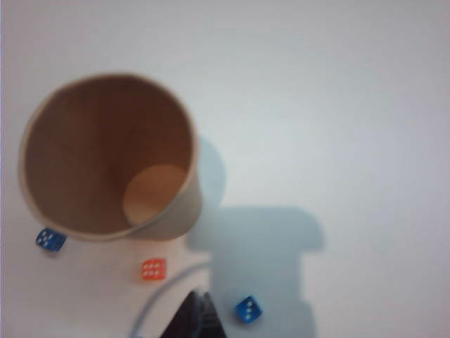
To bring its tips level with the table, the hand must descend 106 mm.
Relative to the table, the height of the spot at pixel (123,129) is 51 mm.
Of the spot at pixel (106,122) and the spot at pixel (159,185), the spot at pixel (106,122) is higher.
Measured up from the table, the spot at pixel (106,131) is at 56 mm.
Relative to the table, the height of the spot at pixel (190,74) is 0 mm.
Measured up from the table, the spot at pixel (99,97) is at 79 mm.
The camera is 208 mm above the table.
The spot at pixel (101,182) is 34 mm above the table.
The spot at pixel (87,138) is 62 mm above the table.
